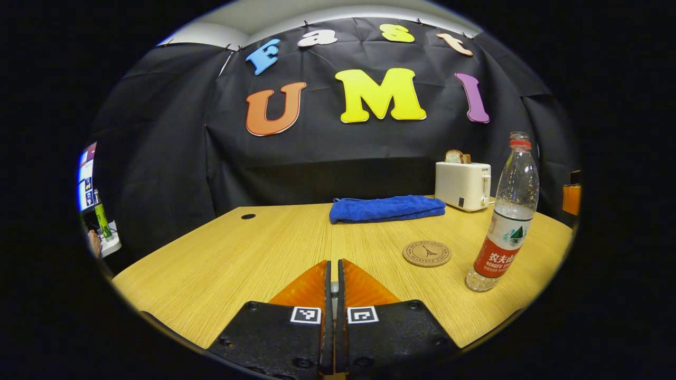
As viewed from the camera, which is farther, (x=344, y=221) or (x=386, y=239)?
(x=344, y=221)

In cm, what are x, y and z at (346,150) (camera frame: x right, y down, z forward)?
(4.0, -18.0, 60.5)

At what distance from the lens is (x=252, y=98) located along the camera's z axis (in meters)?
0.637

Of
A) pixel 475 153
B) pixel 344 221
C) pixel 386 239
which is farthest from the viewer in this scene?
pixel 475 153

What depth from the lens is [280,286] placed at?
0.648 feet

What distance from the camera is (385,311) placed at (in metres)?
0.063

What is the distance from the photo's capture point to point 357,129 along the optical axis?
1.939ft

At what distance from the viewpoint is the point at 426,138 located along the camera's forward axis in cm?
55.0

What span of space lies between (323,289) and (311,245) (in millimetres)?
243

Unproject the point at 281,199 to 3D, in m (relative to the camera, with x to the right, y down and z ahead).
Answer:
(-0.227, 0.027, 0.680)

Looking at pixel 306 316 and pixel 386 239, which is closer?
pixel 306 316

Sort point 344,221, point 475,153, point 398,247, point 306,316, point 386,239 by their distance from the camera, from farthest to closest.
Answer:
1. point 475,153
2. point 344,221
3. point 386,239
4. point 398,247
5. point 306,316

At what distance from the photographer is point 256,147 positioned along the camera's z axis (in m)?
0.653

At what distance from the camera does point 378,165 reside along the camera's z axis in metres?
0.598

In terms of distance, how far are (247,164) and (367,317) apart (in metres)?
0.763

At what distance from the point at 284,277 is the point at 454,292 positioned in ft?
0.808

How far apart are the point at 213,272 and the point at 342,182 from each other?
530mm

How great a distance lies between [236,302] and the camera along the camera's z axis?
0.489 ft

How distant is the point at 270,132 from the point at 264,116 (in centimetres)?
10.8

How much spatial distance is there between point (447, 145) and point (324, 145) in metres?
0.496

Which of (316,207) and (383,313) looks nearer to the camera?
(383,313)

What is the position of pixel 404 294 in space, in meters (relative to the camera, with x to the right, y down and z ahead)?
(0.089, 0.147, 0.167)

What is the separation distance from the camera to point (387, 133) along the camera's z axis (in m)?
0.575
